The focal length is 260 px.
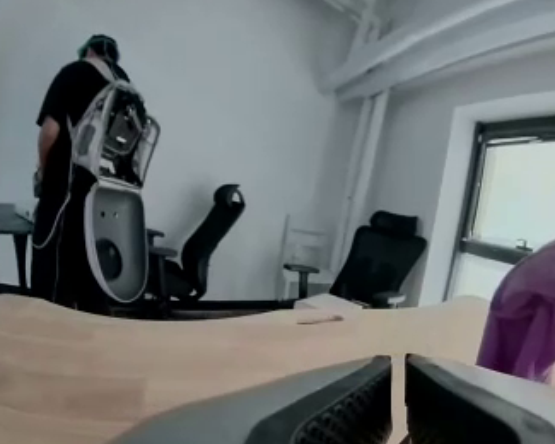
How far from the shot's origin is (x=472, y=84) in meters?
1.131

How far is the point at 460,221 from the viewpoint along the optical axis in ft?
4.480

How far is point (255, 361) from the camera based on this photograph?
1.247 feet

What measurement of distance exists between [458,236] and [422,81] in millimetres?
1152

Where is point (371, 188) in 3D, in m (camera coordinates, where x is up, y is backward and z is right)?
(0.275, -1.966, 0.727)

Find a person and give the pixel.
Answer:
(77,159)

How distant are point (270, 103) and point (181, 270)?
136.6 centimetres

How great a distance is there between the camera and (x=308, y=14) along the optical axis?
198.0cm

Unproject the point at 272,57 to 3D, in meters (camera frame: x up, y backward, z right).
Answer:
(1.305, -1.982, -0.126)

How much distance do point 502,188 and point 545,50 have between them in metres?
0.860

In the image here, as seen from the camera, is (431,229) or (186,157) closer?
(431,229)

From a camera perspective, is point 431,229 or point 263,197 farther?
point 263,197

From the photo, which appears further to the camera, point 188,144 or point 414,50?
point 188,144

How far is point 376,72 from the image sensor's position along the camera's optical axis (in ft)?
5.429

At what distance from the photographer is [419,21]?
99.9 centimetres

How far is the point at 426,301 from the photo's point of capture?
136.7cm

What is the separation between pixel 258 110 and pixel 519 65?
1.796 m

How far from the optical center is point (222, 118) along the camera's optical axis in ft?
6.452
